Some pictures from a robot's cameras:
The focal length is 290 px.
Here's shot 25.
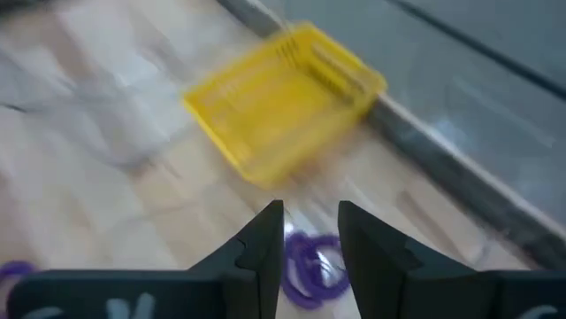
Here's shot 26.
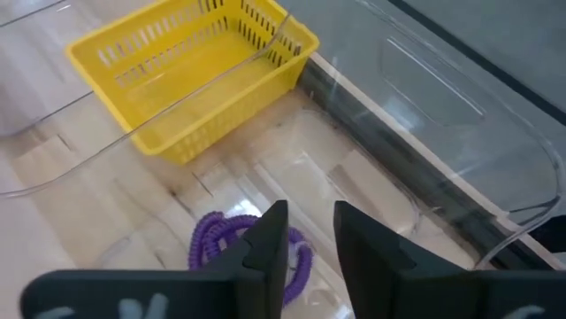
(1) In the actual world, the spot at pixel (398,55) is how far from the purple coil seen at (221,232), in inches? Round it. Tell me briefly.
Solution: Looks like 10 inches.
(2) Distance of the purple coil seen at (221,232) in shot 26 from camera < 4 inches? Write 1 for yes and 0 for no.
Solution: 0
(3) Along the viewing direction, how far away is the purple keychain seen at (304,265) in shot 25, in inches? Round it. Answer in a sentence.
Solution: Its depth is about 9 inches.
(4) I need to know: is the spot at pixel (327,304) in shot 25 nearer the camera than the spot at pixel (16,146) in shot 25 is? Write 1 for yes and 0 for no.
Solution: 1
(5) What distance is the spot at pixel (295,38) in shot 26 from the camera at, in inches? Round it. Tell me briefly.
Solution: Looks like 9 inches.
